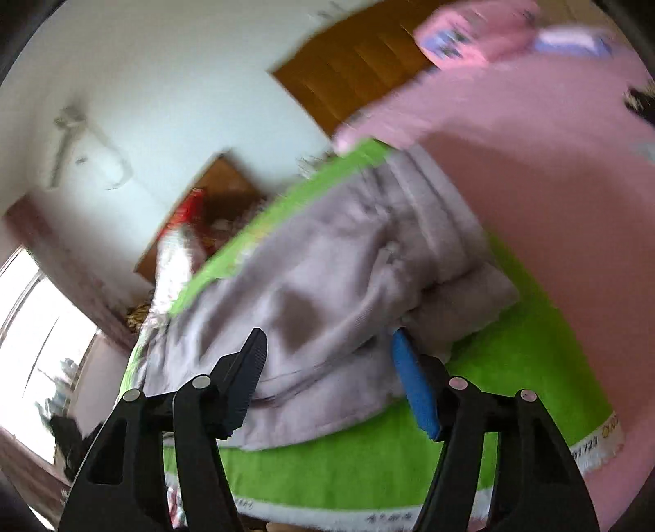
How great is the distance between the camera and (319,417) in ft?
0.43

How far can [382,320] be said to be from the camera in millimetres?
122

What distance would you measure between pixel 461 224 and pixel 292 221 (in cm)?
15.7

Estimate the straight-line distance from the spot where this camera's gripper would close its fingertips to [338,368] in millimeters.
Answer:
19

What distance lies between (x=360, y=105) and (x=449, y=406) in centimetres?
149.8

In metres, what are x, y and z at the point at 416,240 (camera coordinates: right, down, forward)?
(0.048, -0.017, 0.133)

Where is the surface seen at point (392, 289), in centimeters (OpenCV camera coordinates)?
(3.1, 0.9, 12.1)

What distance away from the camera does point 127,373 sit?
625 mm

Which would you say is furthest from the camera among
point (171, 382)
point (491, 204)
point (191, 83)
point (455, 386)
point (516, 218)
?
point (191, 83)

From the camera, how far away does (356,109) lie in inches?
47.70

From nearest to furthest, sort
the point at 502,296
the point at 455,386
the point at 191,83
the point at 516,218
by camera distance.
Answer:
1. the point at 455,386
2. the point at 502,296
3. the point at 516,218
4. the point at 191,83

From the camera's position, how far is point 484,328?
0.12 m

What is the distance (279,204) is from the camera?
55.6cm

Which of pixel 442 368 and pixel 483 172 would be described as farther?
pixel 483 172

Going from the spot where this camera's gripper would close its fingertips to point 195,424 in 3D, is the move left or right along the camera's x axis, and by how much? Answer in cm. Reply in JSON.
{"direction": "left", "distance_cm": 3.8}

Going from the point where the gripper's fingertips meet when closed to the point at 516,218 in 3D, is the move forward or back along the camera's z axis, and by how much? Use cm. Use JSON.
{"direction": "forward", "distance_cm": 9.9}

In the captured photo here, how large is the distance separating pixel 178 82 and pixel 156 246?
133.5 cm

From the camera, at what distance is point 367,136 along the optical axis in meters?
0.83

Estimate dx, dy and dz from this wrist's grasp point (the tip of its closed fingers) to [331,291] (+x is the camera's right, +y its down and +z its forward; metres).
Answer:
(0.000, -0.024, 0.029)

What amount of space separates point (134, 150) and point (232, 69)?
962 millimetres

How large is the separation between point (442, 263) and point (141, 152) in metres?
2.10

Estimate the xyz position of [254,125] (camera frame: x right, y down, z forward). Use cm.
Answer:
(-48.0, -93.5, 138.0)

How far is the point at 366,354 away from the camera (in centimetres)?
13.0

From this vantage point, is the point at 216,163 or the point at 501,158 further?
the point at 216,163

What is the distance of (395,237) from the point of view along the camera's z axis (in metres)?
0.14

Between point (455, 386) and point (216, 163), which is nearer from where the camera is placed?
point (455, 386)

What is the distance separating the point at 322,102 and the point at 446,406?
1.53m
